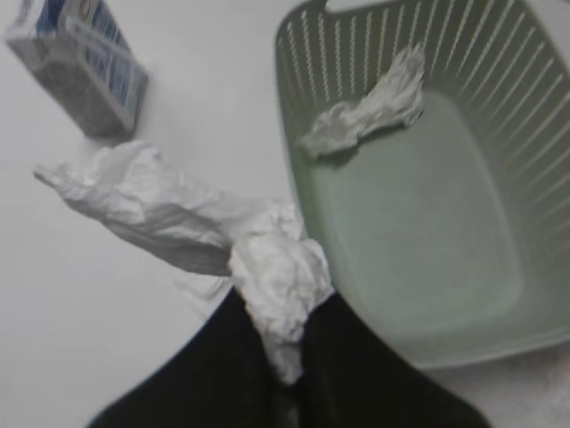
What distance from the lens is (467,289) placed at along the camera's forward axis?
0.874 ft

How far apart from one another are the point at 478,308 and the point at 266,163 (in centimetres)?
16.8

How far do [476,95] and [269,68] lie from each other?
0.155 metres

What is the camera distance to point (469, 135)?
0.987ft

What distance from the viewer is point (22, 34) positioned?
0.786 feet

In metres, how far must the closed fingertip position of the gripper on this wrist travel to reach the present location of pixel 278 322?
0.036

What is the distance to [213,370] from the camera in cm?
6.9

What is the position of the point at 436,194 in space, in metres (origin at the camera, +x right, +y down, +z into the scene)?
(0.099, -0.002, 0.290)

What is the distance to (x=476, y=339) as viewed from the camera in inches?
9.74

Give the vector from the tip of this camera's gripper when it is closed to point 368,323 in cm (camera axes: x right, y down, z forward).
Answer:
(5.0, 5.0, 14.4)

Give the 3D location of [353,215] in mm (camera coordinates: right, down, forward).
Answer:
(44, 12, 292)

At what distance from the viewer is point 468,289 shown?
0.266 metres

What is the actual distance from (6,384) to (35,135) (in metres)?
0.185

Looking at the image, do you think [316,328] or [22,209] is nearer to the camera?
[316,328]

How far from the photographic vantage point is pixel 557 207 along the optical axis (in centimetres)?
24.1

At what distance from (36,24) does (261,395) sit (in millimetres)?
253

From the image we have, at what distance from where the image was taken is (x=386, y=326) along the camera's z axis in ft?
0.864

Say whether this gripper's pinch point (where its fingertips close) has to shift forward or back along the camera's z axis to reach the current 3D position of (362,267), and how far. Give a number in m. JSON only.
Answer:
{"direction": "forward", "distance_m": 0.157}

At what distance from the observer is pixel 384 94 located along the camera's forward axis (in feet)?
0.980

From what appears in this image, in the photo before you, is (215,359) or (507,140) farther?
(507,140)

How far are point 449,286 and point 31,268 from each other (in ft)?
0.921

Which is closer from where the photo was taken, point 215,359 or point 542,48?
point 215,359

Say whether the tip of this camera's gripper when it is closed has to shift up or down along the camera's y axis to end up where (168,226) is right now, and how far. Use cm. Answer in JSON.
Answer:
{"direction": "up", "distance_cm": 1.8}

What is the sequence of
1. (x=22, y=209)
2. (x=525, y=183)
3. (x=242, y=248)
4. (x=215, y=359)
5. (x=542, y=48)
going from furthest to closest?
(x=22, y=209), (x=525, y=183), (x=542, y=48), (x=242, y=248), (x=215, y=359)

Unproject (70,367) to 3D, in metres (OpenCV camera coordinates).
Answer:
(-0.137, 0.108, 0.279)

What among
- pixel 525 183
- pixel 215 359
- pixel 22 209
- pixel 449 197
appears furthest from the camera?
pixel 22 209
